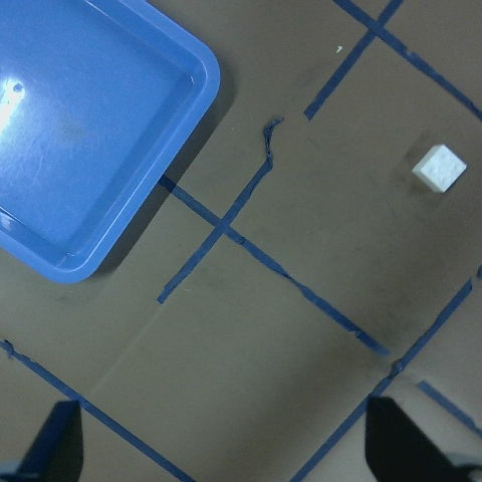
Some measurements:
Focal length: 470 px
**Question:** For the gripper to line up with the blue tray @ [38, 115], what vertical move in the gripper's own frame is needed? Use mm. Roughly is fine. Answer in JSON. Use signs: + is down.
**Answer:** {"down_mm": -147}

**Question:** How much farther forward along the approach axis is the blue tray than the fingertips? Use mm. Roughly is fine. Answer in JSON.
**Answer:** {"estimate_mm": 321}

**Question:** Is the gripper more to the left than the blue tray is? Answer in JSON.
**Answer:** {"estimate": false}

